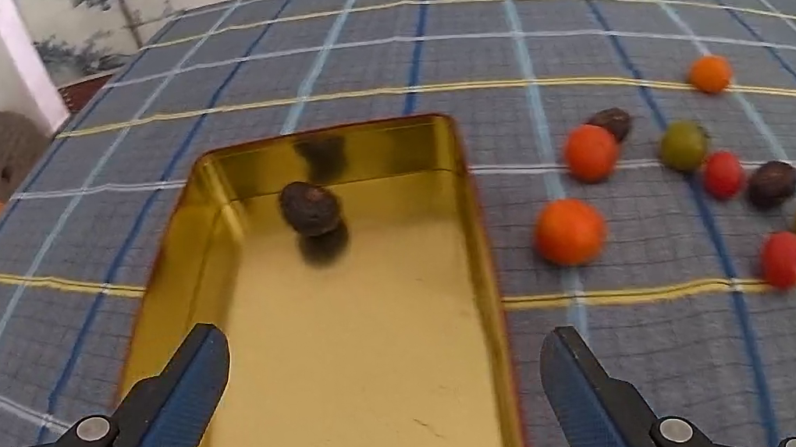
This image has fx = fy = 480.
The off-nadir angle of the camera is 44 deg.
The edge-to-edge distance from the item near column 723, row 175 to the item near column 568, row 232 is 95 millimeters.
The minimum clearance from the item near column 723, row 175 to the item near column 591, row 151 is 65 millimeters.
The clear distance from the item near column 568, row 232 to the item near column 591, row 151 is 47 millimeters.
